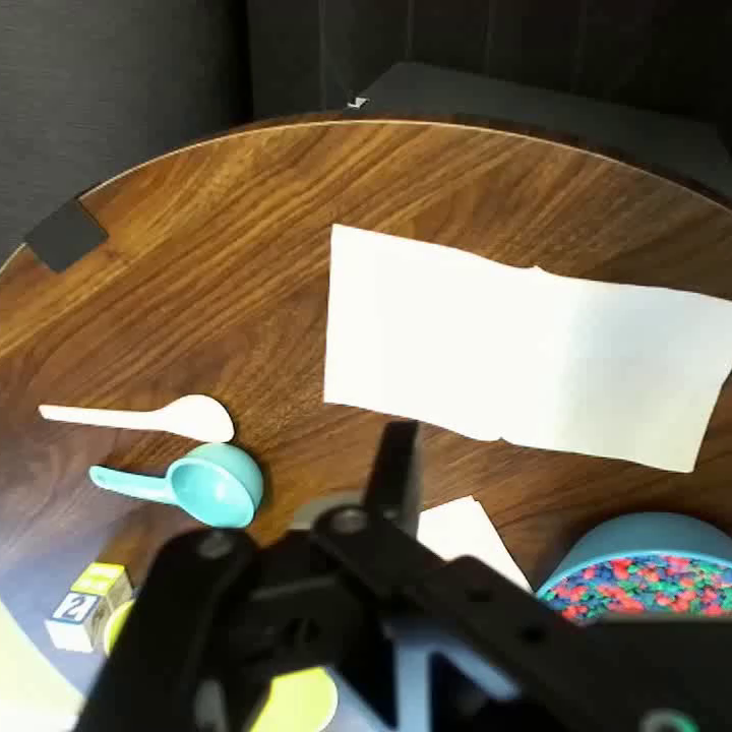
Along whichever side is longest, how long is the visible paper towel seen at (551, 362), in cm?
Roughly 23.1 centimeters
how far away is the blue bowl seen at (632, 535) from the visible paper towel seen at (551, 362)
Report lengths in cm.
Roughly 11.4 centimeters
